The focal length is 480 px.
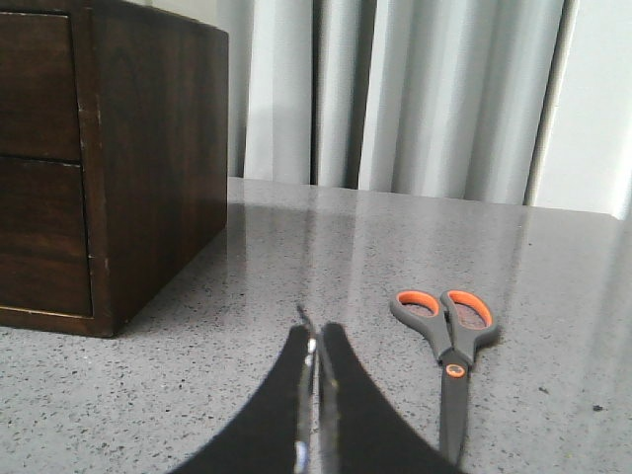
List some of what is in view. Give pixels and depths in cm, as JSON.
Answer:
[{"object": "scissors", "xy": [448, 342], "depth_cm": 32.3}, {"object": "cabinet", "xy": [158, 168], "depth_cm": 35.0}]

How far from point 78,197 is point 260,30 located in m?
0.481

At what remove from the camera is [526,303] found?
412mm

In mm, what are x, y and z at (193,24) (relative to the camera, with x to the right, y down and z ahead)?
(-100, -160, 384)

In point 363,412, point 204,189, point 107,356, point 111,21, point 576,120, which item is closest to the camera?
point 363,412

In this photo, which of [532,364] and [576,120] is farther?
[576,120]

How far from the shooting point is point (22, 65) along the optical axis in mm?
263

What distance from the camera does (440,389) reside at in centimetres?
29.0

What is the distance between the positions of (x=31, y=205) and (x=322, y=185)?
50.6 cm

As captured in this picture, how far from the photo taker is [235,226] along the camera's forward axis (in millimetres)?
551

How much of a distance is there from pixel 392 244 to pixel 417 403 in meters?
0.268

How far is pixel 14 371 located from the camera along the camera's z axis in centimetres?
27.8

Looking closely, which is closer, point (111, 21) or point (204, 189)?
point (111, 21)

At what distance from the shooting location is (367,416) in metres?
0.076

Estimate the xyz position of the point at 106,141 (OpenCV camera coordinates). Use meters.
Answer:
(-0.123, -0.049, 0.280)

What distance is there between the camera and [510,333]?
1.185 feet

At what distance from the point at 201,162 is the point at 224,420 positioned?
254mm

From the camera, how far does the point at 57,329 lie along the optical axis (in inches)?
12.44
